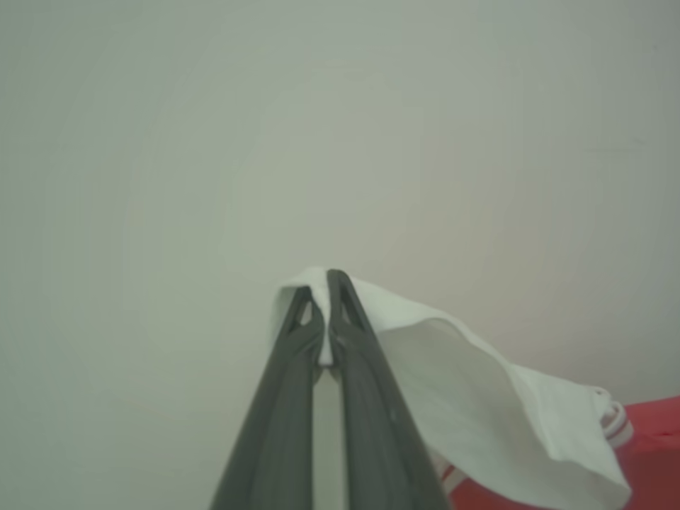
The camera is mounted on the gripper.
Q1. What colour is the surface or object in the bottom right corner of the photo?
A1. Red

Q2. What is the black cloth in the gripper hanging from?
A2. The cloth is white, held by the gripper tips

Q3. What's the z-distance of the backdrop at pixel (69,178) from the camera? No need to be exact.
A3. Approx. 10 in

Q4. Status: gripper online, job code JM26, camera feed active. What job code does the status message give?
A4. The job code is JM26.

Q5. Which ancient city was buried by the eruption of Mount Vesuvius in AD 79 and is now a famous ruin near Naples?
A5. Pompeii

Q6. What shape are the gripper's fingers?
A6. They are long and taper towards narrow tips.

